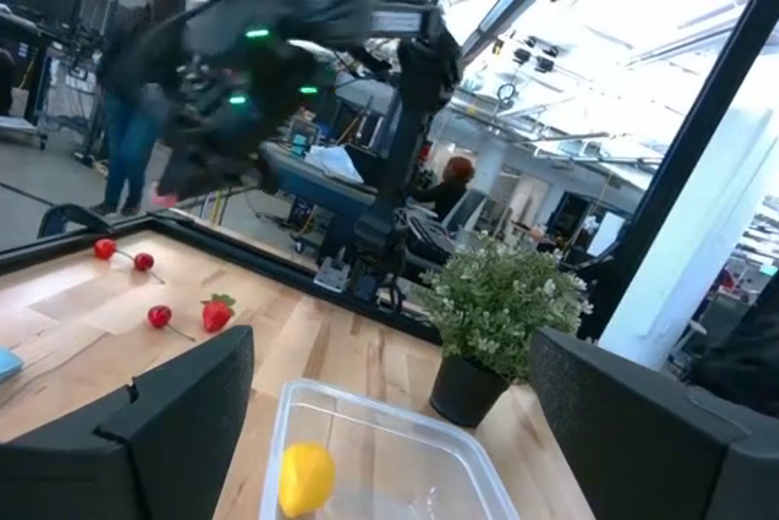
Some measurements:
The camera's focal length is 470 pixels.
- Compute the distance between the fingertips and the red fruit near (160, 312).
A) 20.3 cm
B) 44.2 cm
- B
